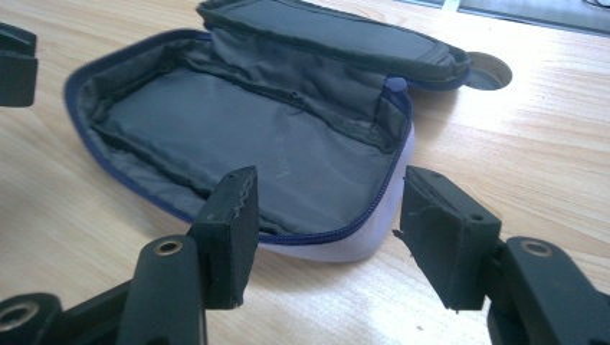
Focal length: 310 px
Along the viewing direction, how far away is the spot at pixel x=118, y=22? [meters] 0.321
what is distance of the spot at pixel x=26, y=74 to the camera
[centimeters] 13.6
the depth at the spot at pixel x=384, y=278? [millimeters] 165
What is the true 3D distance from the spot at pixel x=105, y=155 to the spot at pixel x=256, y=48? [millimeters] 134
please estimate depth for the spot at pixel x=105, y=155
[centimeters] 17.3
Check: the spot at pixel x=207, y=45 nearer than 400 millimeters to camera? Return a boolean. True
